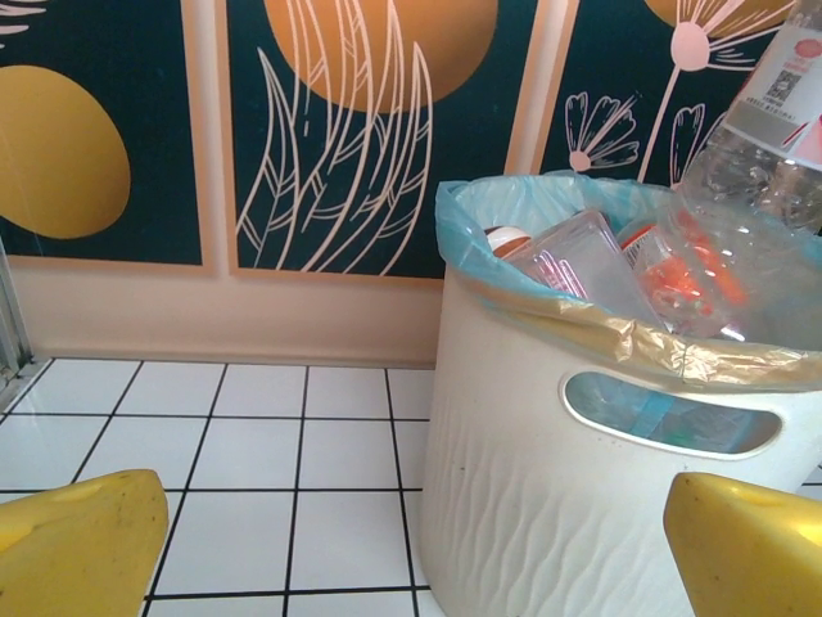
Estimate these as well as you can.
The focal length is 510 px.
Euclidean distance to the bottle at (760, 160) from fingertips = 25.6 cm
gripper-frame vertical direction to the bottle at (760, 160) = up
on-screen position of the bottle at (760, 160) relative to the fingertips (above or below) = above
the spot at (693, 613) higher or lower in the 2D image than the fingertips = lower
